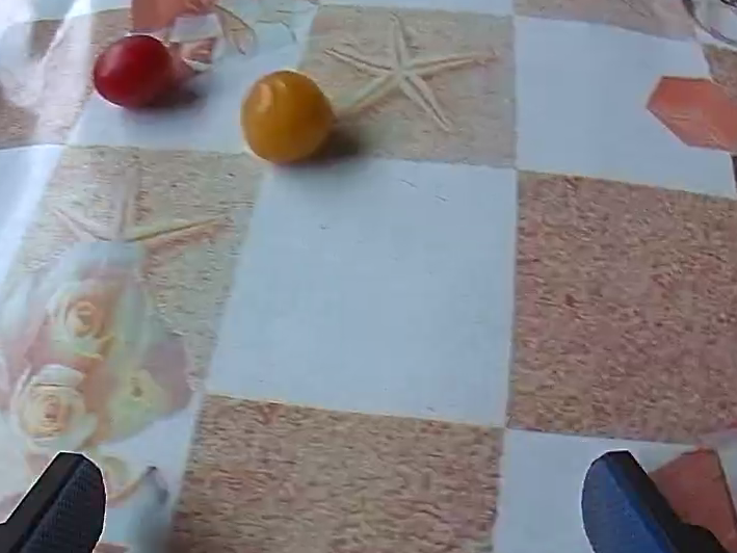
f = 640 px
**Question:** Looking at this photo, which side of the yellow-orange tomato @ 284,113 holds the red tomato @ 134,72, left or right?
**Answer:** Left.

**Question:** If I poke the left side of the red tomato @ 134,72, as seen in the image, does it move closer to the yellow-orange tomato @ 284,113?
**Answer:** Yes.

